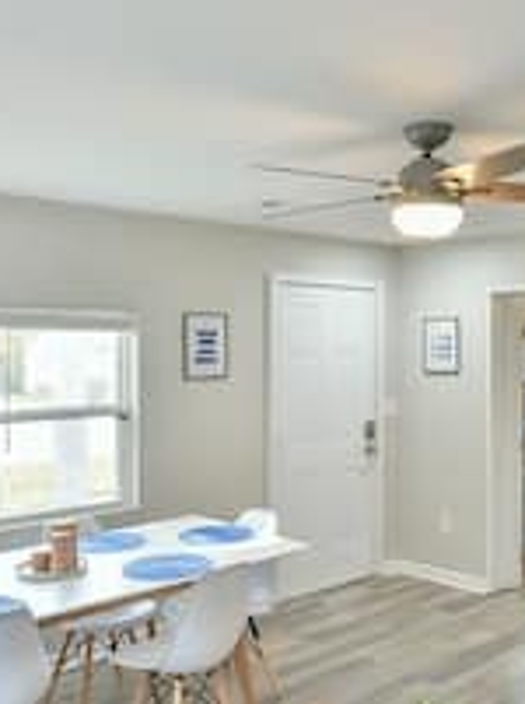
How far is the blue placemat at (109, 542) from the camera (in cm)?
362.1
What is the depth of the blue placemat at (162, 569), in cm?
323.4
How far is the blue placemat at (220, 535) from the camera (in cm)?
379.7
